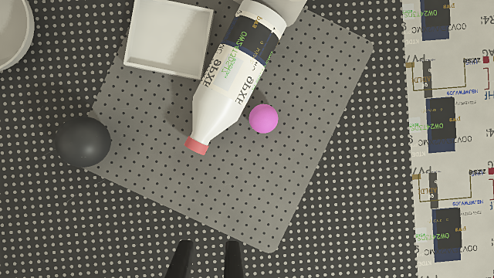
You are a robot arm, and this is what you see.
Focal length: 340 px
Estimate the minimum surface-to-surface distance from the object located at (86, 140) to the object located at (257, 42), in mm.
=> 98
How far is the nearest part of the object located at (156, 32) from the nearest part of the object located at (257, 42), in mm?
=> 9
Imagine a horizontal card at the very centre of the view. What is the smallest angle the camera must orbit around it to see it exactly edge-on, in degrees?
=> 87
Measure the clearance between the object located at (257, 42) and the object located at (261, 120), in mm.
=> 11
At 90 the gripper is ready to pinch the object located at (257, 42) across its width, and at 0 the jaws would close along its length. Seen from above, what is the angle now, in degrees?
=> 64
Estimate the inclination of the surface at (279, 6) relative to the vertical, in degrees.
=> 0
